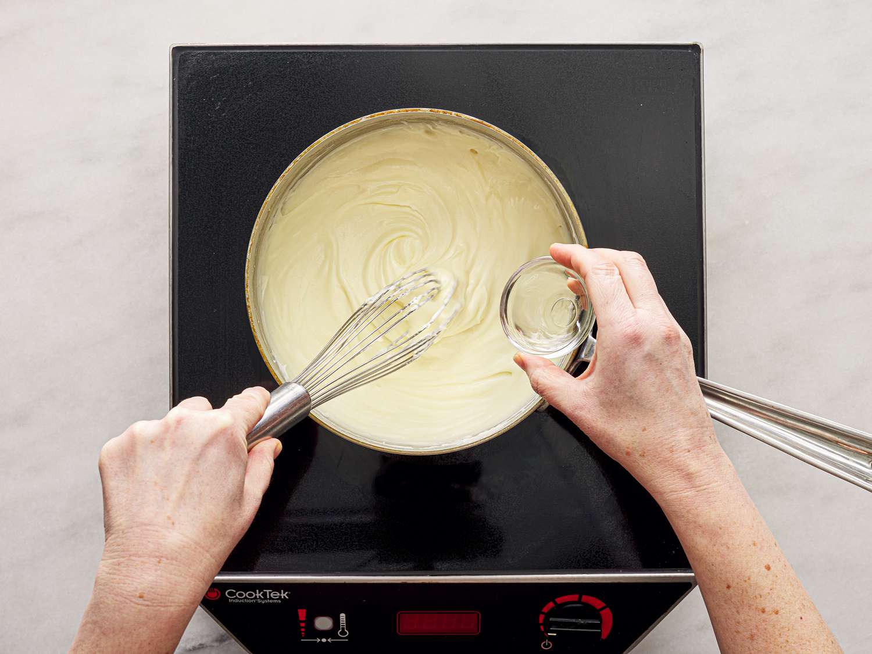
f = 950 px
* **gripper opening for the small glass bowl at pixel x=546, y=308:** 2.4 inches
* **measured depth of the saucepan:** 22.2 inches
* **true width of the saucepan:** 7.8 inches
